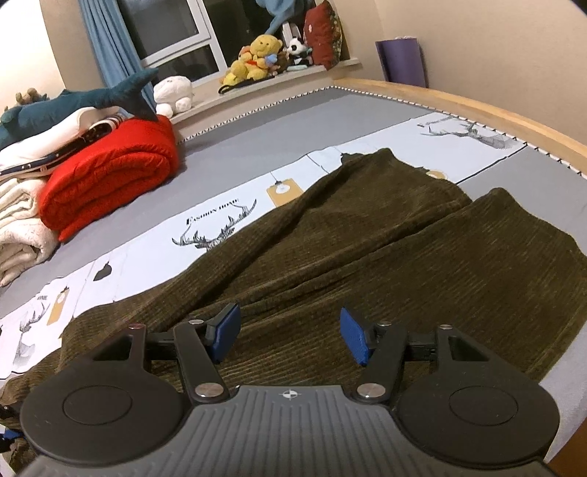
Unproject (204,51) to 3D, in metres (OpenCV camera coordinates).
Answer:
(-0.674, -1.509, 1.671)

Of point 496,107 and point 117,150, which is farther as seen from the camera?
point 117,150

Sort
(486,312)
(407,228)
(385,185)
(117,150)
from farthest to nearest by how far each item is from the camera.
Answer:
(117,150) → (385,185) → (407,228) → (486,312)

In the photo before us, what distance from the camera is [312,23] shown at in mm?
1101

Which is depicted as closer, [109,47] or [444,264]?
[444,264]

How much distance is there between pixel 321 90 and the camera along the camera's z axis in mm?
1254

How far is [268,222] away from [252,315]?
0.143 metres

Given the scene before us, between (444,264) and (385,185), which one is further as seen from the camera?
(385,185)

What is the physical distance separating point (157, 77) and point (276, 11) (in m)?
1.058

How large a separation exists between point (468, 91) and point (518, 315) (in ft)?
3.731

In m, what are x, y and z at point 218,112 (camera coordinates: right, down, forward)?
(-0.360, -0.658, 1.226)

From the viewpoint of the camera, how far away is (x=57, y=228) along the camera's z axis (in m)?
0.760

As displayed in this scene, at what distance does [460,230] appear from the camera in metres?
0.298

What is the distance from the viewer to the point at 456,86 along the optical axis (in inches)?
36.01

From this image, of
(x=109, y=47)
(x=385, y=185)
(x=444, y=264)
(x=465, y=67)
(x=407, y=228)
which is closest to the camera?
(x=444, y=264)

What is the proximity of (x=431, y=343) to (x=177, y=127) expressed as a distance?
56.20 inches

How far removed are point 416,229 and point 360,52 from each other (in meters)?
1.347

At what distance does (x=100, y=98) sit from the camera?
74.5 centimetres

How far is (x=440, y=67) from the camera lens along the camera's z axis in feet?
3.072

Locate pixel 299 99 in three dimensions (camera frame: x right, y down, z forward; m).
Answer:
(0.047, -0.721, 1.226)

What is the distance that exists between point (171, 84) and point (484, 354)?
59.61 inches

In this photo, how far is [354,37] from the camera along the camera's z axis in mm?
1122

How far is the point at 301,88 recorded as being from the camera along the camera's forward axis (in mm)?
1255
